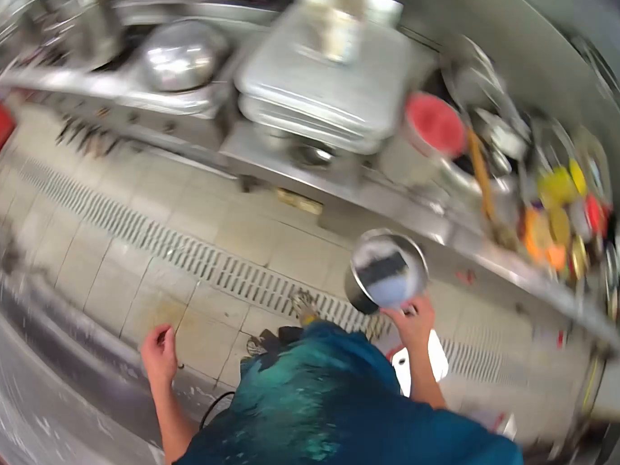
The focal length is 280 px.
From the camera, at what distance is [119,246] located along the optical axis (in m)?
1.335

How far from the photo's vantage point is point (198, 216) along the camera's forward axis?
1.408 meters

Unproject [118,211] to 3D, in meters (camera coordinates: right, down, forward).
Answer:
(-1.130, -0.124, 1.369)

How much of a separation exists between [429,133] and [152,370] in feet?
2.450

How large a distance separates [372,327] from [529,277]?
0.885 meters

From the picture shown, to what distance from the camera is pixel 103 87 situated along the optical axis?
2.119 ft

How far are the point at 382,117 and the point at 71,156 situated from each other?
1.933 meters

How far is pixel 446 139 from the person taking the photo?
0.574 m

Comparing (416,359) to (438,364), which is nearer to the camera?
(416,359)

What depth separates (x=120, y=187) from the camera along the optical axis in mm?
1381

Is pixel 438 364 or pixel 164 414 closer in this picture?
pixel 164 414

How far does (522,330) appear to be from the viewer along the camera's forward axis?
1457 millimetres

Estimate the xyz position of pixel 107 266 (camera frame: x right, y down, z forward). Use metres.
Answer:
(-1.174, 0.209, 1.303)

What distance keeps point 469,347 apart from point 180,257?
1816 mm

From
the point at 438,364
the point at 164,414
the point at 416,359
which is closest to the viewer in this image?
the point at 164,414

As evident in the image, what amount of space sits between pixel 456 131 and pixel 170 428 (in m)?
0.881

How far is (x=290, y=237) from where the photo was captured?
1.465m

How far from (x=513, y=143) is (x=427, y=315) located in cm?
58.0

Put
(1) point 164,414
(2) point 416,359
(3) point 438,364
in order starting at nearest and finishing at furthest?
(1) point 164,414 → (2) point 416,359 → (3) point 438,364

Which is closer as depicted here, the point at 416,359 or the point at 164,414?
the point at 164,414

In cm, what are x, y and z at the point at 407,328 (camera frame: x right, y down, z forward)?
(19.6, 18.6, 49.8)

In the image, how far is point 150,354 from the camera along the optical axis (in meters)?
0.405

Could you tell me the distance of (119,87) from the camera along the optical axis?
2.106 feet
